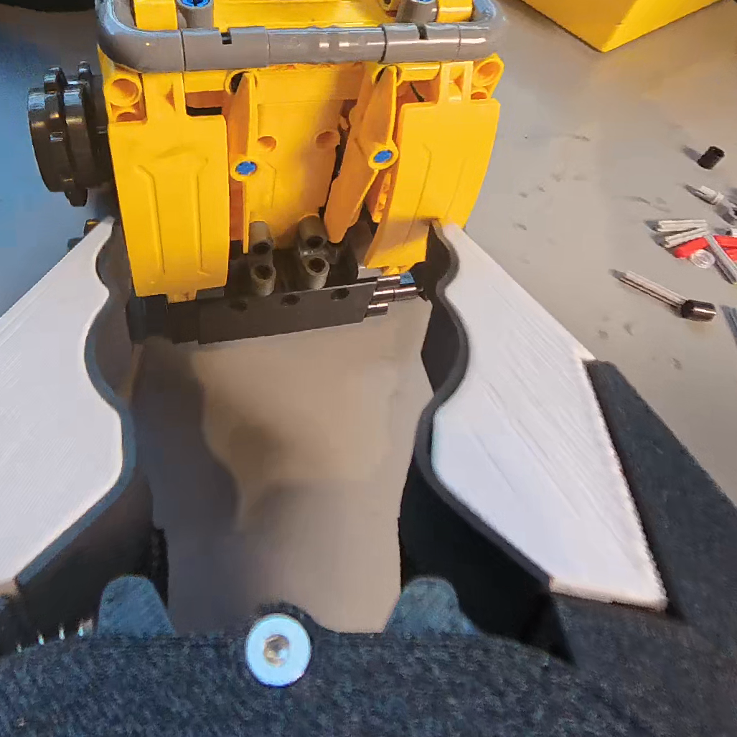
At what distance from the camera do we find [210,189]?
0.391ft

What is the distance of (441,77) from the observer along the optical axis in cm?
11.9

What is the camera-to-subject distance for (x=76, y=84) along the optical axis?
0.435ft

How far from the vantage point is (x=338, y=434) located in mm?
189

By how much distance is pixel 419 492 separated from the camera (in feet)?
0.262

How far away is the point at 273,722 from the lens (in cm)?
5.2

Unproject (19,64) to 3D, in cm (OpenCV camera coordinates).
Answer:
(-16.4, -14.2, 22.9)

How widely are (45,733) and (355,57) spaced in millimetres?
110

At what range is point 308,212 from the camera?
0.154 metres

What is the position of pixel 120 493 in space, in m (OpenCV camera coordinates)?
(-0.030, 0.014, 0.069)

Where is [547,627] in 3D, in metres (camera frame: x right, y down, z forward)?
(0.018, 0.026, 0.070)

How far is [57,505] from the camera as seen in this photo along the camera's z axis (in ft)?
0.219

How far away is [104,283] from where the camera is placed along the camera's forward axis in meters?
0.101
